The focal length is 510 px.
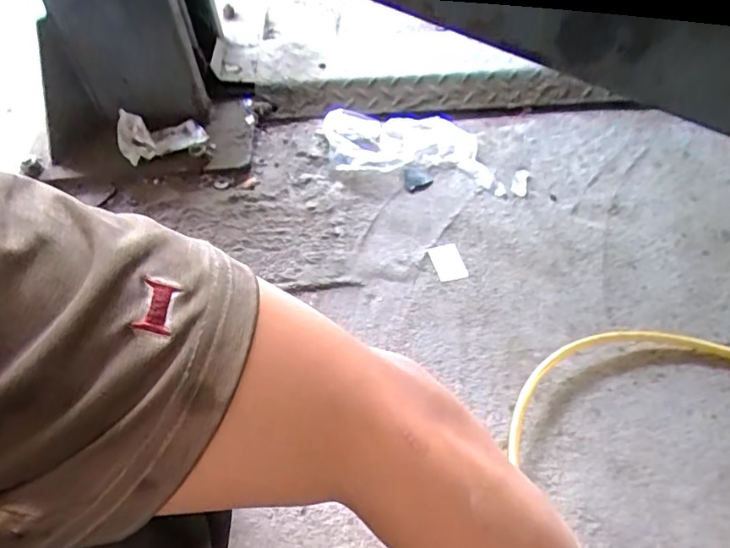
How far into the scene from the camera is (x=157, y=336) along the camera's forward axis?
155 millimetres

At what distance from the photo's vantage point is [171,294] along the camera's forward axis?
0.535ft

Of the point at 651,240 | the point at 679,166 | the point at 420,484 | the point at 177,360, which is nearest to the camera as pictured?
the point at 177,360

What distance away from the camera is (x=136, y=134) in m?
0.866

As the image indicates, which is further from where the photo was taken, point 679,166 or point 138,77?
point 679,166

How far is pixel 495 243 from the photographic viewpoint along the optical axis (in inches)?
30.34

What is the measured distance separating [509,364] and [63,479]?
56.8cm

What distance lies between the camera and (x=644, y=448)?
58.0 centimetres

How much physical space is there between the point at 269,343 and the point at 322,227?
60.6 cm

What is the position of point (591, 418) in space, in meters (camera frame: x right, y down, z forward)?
(0.266, 0.170, 0.601)

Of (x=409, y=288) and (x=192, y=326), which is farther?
(x=409, y=288)

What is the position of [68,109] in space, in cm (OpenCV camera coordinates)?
(-49.5, -27.4, 85.0)

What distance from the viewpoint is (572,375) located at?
2.084 ft

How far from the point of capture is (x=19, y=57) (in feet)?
2.495

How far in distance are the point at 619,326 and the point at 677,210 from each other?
0.966ft

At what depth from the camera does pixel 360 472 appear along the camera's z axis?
0.193 metres

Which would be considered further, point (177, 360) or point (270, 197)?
point (270, 197)

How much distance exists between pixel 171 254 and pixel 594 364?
0.608m

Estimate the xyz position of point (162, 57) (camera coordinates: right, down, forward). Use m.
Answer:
(-0.322, -0.345, 0.811)

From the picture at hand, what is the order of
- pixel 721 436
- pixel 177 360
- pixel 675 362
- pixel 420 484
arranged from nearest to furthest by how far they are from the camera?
pixel 177 360 < pixel 420 484 < pixel 721 436 < pixel 675 362

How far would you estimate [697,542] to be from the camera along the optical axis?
0.523 metres

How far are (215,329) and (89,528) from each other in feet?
0.226

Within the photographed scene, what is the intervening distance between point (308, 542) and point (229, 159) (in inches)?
24.09
